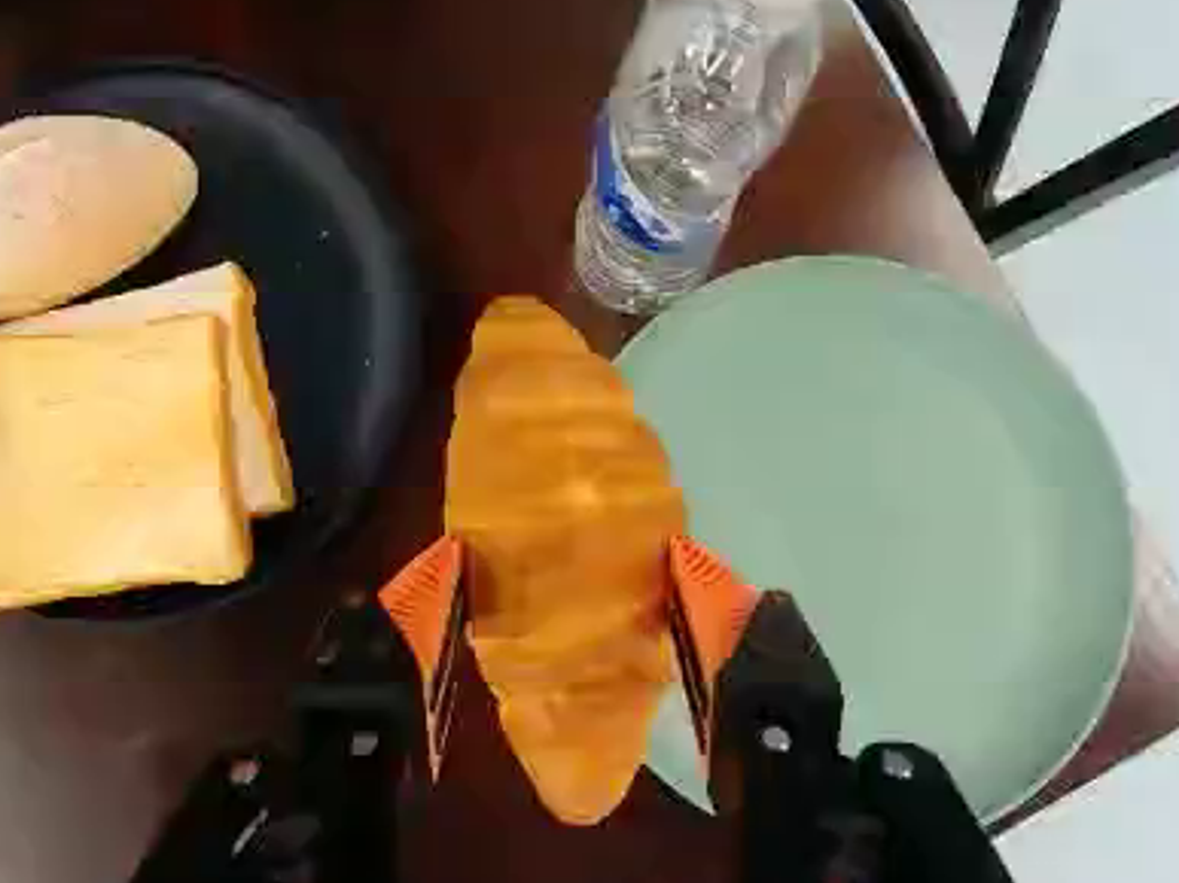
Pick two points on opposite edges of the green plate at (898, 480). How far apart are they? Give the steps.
Real size ≈ 24.6 cm
Edge pixels: (749, 269), (1080, 736)
Size in the image = sqrt((1080 - 749)^2 + (736 - 269)^2) = 572 px
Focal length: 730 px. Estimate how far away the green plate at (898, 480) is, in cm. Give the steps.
Depth = focal length * real size / size in the image = 730 * 24.6 / 572 = 31.4 cm
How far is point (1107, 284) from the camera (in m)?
1.103
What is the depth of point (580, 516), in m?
0.170
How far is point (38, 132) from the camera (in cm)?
29.1
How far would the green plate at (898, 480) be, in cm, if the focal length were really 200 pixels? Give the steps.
Depth = focal length * real size / size in the image = 200 * 24.6 / 572 = 8.6 cm
